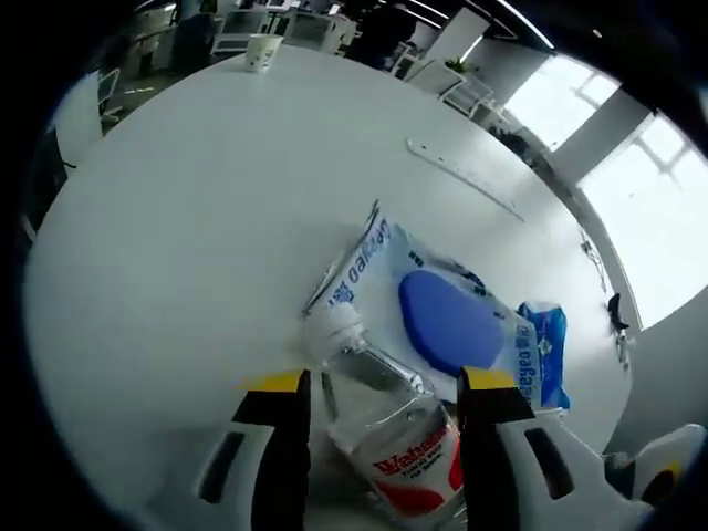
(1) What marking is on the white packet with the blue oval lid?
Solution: Blue printed lettering
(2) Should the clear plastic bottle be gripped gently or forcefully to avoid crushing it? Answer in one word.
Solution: Gently
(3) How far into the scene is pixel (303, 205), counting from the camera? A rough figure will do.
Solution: Along the camera's viewing axis, pixel (303, 205) is 18cm out.
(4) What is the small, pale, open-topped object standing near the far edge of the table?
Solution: A paper cup
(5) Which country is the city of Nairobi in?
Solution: Nairobi is in Kenya.
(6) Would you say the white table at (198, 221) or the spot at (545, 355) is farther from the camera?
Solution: Ranking the white table at (198, 221) and the spot at (545, 355) by depth, the farther comes out as the spot at (545, 355).
